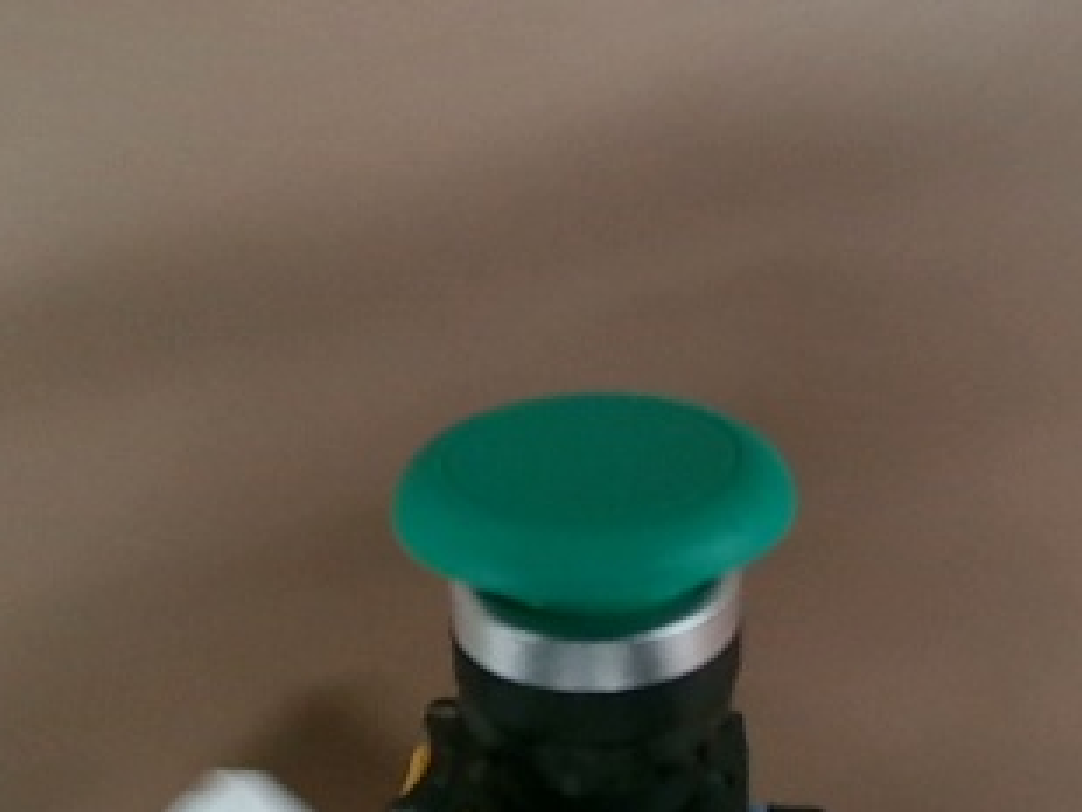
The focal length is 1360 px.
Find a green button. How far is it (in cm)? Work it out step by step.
Pixel: (590, 512)
Endpoints: (393, 512), (793, 512)
Span in pixels = 793 - 393 = 400 px
Actual span ~ 3.9 cm
Depth = focal length * actual span / span in pixels = 1360 * 3.9 / 400 = 13.3 cm
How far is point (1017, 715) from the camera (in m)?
0.395
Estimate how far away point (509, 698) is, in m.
0.131
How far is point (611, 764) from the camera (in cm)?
13.3
